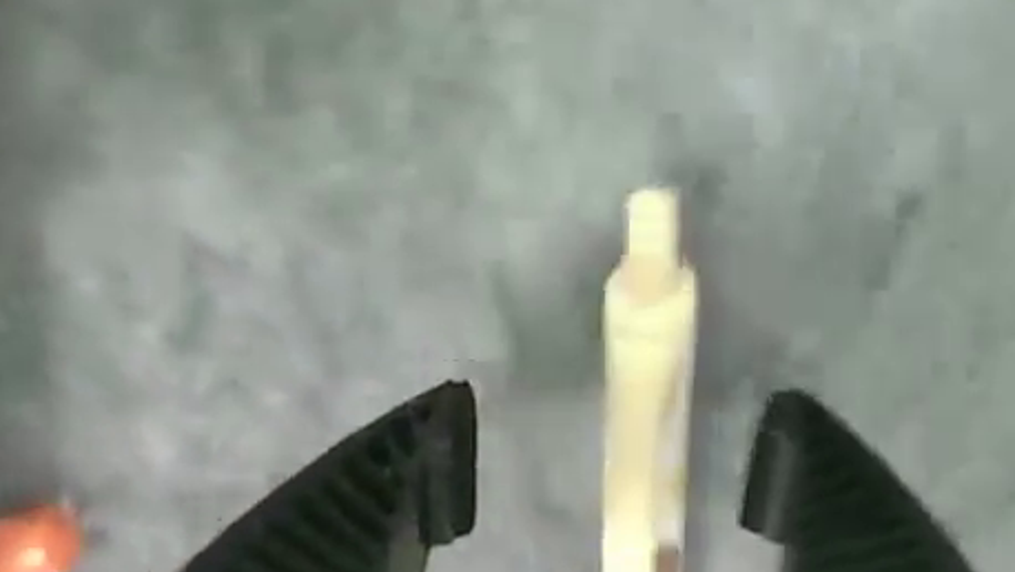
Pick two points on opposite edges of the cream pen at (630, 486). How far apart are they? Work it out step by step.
Physical size ≈ 1.1 cm
Edges: (600, 486), (685, 487)
Size in the image = √((685 − 600)² + (487 − 486)²) = 85 px
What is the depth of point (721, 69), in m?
0.110
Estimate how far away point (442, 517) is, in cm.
11.2
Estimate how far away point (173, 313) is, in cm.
12.7
